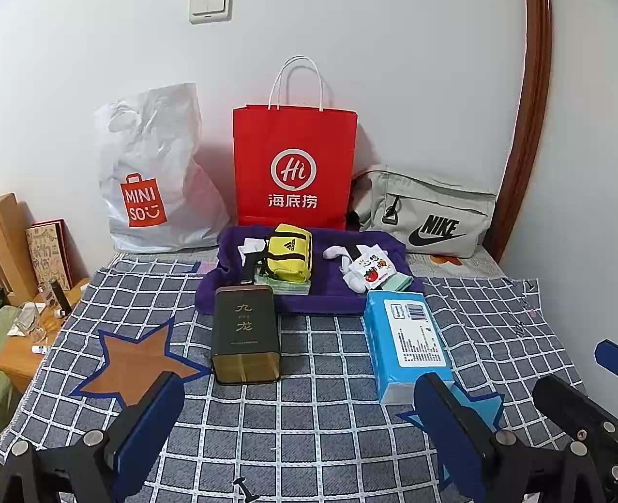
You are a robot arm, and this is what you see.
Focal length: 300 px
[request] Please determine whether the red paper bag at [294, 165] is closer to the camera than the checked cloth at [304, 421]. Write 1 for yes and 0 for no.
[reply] 0
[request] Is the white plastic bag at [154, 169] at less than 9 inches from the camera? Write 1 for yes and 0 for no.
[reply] 0
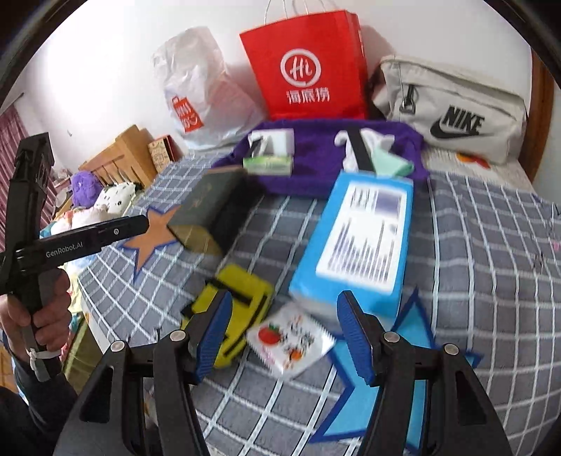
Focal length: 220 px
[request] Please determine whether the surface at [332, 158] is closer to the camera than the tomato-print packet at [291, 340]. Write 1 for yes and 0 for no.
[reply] 0
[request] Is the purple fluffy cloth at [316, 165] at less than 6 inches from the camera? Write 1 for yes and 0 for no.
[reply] 0
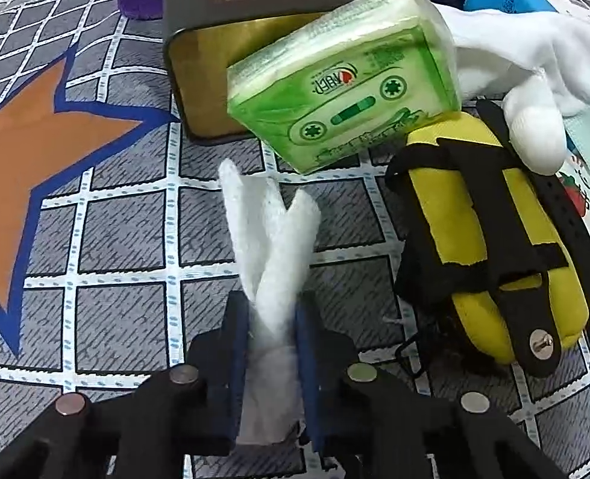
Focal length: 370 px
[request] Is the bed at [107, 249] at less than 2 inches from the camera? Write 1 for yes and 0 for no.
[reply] 0
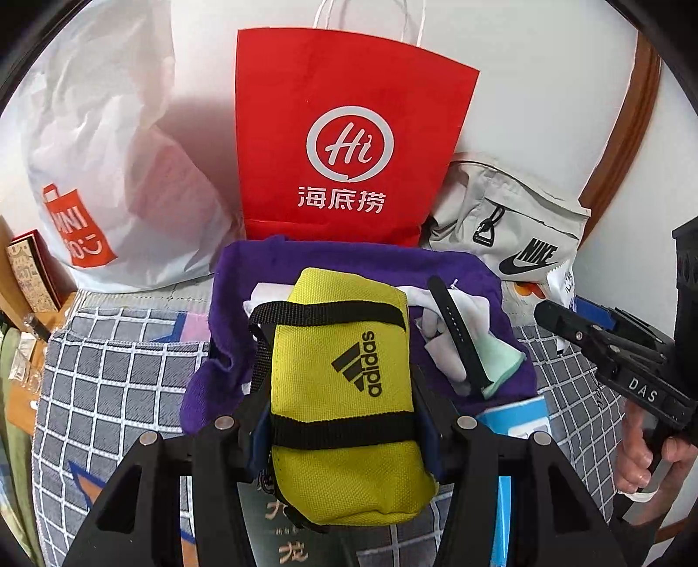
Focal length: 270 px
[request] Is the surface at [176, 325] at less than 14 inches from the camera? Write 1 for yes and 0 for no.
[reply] 1
